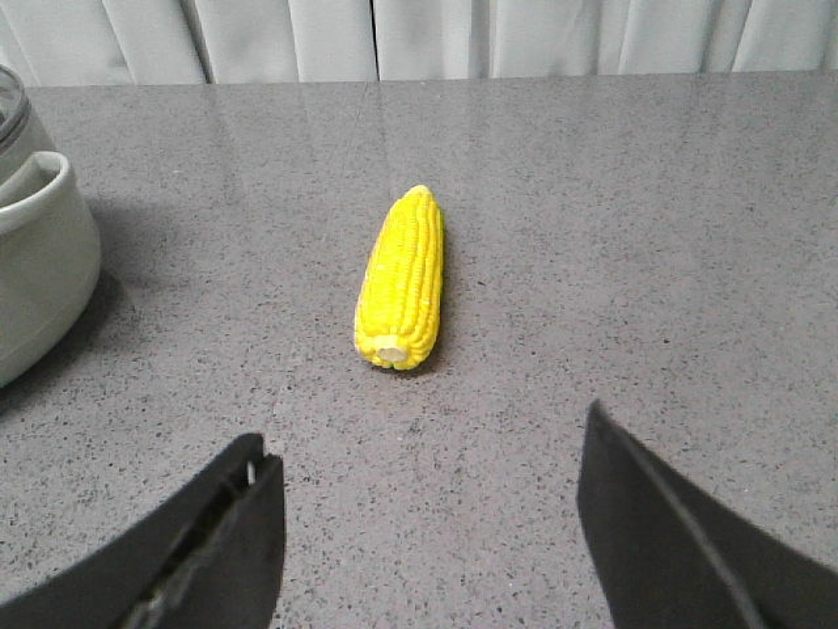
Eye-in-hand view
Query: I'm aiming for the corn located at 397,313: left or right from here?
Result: Left
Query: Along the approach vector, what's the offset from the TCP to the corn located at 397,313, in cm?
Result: 24.9 centimetres
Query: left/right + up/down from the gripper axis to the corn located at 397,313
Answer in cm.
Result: Left: 1.5 centimetres; down: 6.8 centimetres
